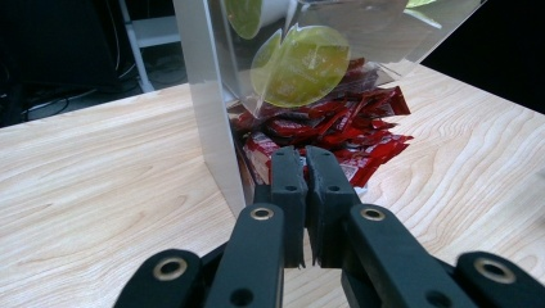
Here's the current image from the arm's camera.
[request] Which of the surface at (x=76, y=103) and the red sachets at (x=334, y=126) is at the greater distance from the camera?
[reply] It would be the surface at (x=76, y=103).
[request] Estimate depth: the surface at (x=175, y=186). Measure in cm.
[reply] The surface at (x=175, y=186) sits about 29.5cm away.
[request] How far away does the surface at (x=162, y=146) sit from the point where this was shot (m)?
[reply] Looks like 0.343m.
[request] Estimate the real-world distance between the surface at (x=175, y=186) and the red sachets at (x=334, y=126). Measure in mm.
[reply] About 188mm, straight-line.
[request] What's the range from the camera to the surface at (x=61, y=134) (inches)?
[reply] The camera is 14.0in from the surface at (x=61, y=134).
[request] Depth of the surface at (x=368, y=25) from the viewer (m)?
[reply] Depth: 0.131m.
